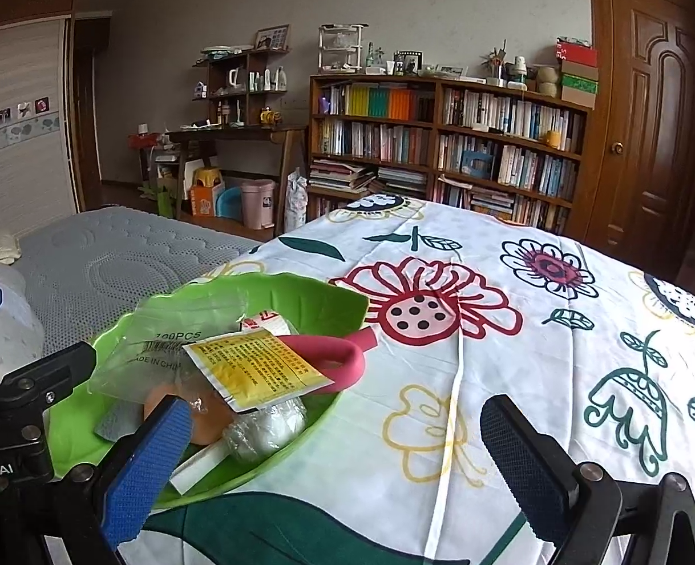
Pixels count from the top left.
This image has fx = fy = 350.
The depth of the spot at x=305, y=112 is 2219mm.
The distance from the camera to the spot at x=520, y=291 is 364mm.
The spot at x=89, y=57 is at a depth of 3081mm.
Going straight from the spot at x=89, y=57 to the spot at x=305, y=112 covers 3851mm.
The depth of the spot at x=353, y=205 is 593mm.
